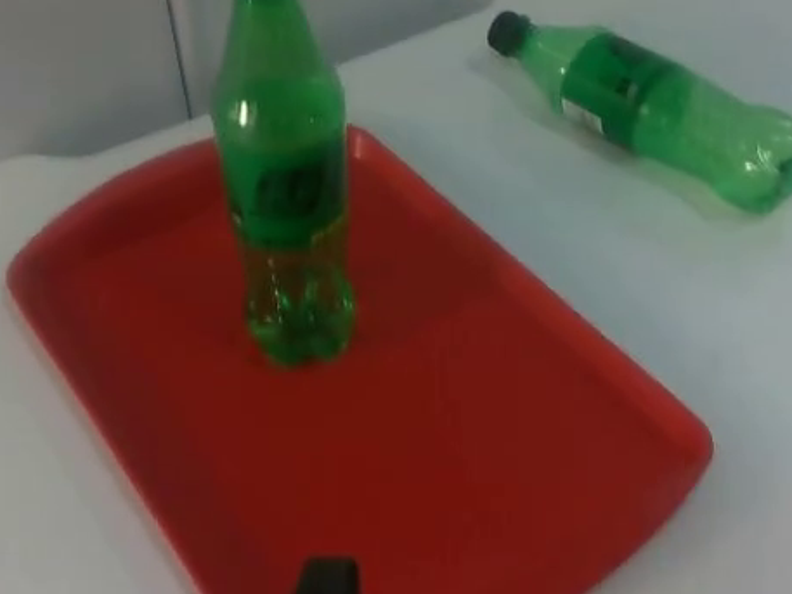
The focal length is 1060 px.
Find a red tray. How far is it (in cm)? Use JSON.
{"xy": [525, 475], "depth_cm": 53.1}
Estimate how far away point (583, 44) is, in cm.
69.8
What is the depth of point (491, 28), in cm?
75.3
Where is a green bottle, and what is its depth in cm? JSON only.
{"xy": [285, 161], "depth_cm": 47.1}
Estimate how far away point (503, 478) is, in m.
0.530
